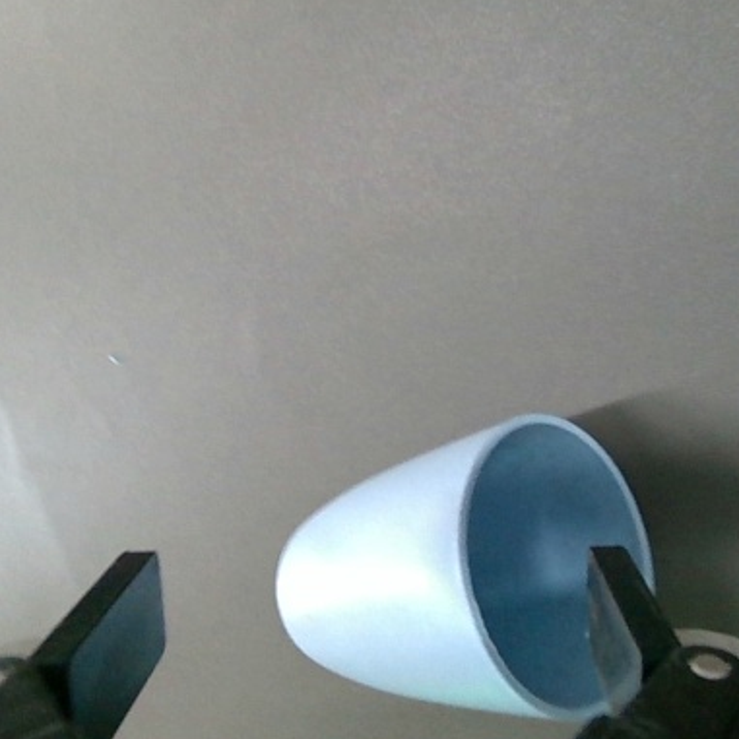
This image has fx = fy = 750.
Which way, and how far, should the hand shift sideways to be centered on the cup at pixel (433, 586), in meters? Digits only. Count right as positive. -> 0.012
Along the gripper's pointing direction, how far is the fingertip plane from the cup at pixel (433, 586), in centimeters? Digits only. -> 1.6
